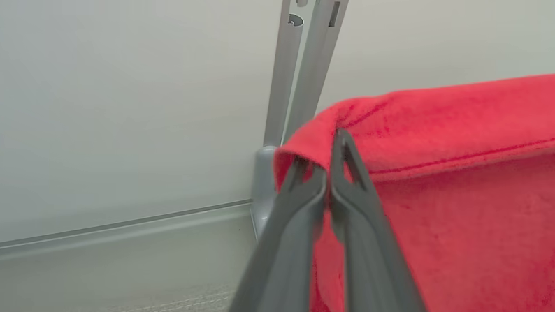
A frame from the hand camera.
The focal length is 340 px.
What distance is the point at 117,72 from the camera at?
a) 16 inches
b) 26 inches
a)
Looking at this photo, would you say the point at 238,42 is nearer to the camera than the point at 21,167?
a) Yes
b) No
a)
Ranking the point at 159,25 and the point at 63,151 by distance from the camera, which comes out farther?
a) the point at 63,151
b) the point at 159,25
a)
Which is farther out, the point at 106,44 or the point at 72,179?
a) the point at 106,44
b) the point at 72,179
b)
How far is the point at 21,167 away from the point at 238,42?
a) 22 inches
b) 8 inches
c) 14 inches
c)
